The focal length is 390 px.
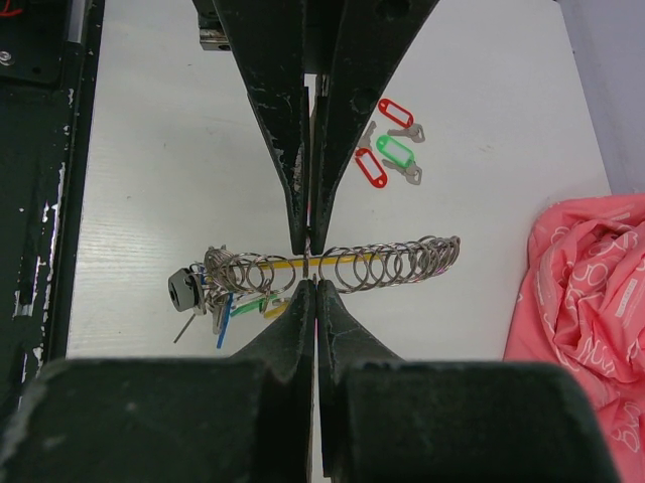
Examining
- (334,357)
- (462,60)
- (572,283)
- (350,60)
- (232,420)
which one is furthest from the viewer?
(462,60)

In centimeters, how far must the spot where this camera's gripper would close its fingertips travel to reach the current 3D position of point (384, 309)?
25.4

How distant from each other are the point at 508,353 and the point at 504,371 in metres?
0.454

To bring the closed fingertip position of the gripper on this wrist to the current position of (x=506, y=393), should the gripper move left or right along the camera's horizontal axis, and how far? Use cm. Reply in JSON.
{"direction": "right", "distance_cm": 1.7}

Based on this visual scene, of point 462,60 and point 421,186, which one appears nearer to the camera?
point 421,186

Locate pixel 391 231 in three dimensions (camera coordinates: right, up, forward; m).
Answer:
(0.074, 0.012, 0.420)

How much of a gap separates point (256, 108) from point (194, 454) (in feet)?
0.340

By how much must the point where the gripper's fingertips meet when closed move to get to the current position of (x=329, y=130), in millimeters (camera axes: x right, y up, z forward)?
(4, 52, -27)

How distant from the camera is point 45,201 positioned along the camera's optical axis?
29.9cm

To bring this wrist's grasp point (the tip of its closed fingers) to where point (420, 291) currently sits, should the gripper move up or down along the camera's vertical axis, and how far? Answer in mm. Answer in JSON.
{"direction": "down", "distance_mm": 34}

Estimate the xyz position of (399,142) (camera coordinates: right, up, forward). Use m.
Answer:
(0.090, 0.117, 0.458)

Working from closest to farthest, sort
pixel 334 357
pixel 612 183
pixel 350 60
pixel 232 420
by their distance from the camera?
1. pixel 232 420
2. pixel 334 357
3. pixel 350 60
4. pixel 612 183

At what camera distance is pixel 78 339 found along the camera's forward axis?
285 millimetres

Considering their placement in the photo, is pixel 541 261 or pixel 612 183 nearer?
pixel 541 261

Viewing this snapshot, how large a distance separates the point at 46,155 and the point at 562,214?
555 millimetres

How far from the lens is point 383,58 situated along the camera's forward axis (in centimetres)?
10.2

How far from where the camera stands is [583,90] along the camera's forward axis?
648 mm

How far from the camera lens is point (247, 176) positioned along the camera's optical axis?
0.372 m

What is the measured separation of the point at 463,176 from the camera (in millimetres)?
484

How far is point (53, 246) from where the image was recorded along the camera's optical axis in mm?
294

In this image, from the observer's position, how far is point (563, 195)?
55.1cm

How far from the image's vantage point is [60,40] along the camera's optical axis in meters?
0.328

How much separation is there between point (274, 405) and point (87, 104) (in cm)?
37.5

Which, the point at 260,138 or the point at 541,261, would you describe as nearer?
the point at 260,138

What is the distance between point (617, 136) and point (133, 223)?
0.706 metres

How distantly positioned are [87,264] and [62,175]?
0.245ft

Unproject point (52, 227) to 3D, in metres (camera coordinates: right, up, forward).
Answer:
(-0.205, 0.011, 0.297)
